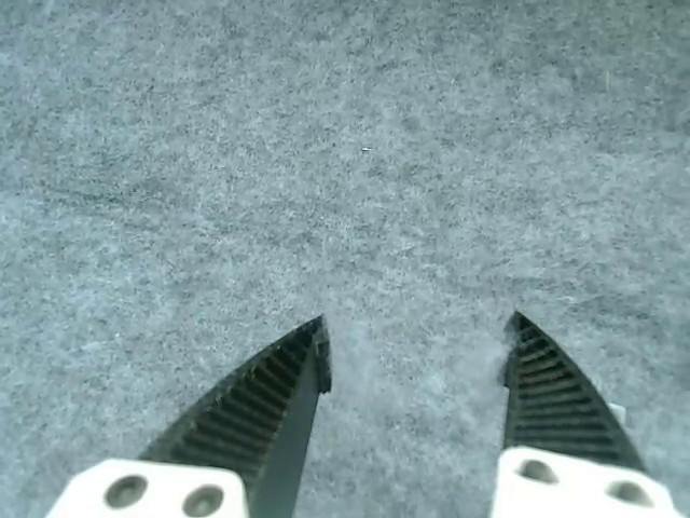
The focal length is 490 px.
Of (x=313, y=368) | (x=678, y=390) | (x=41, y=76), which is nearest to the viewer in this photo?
(x=313, y=368)

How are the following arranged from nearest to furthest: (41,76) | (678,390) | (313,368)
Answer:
(313,368) → (678,390) → (41,76)

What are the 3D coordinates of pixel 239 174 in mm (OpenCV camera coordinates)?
(-40, -32, 184)

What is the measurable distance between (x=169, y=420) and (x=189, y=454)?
3.28 inches

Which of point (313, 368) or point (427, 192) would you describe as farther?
point (427, 192)

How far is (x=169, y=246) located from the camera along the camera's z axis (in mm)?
176

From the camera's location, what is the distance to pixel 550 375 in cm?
11.2

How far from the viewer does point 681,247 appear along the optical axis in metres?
0.175

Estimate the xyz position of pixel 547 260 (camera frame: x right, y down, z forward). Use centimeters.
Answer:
(7.2, 0.1, 17.4)

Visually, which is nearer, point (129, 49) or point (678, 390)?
point (678, 390)

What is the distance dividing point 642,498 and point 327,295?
0.365ft

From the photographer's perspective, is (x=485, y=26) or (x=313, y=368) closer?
(x=313, y=368)

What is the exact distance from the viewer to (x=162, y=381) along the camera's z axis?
0.531 ft

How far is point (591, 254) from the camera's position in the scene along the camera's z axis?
0.573ft

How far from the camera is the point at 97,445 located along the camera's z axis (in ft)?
0.514

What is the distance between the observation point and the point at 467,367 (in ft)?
0.535

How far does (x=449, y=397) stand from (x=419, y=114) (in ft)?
0.351

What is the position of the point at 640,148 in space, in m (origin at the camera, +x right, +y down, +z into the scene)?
(0.113, -0.042, 0.187)

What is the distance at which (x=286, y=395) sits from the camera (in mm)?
105

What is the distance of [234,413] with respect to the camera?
9.6 cm

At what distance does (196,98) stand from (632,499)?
18.7 cm

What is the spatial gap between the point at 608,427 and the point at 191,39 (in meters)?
0.201

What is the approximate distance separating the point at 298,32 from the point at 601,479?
190 millimetres
